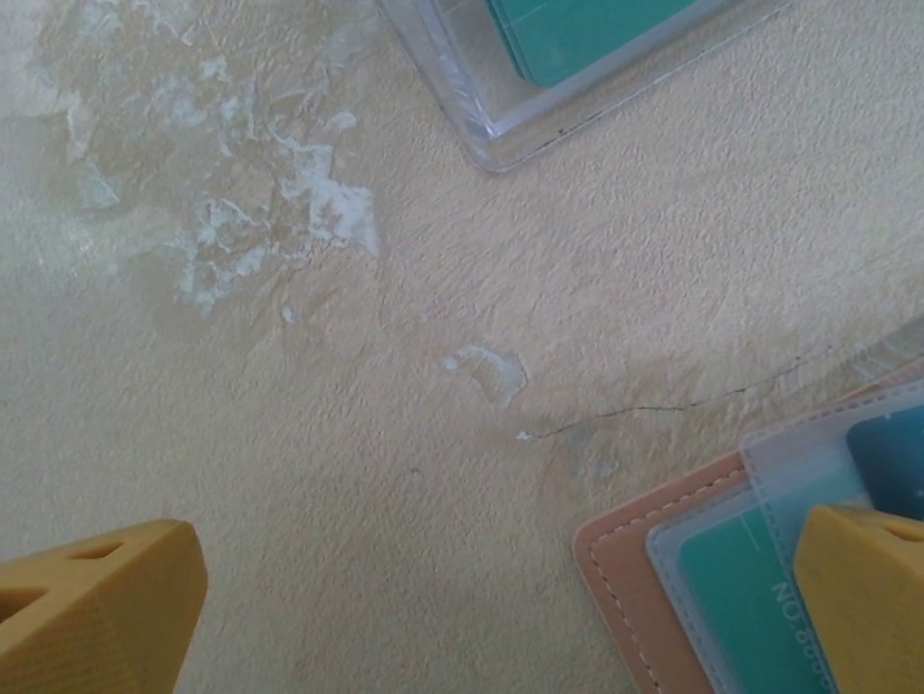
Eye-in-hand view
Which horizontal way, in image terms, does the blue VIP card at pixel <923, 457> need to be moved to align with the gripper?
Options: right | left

left

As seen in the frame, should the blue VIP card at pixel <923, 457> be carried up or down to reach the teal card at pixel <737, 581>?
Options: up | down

down

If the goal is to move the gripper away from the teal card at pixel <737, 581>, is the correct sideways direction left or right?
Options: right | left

left

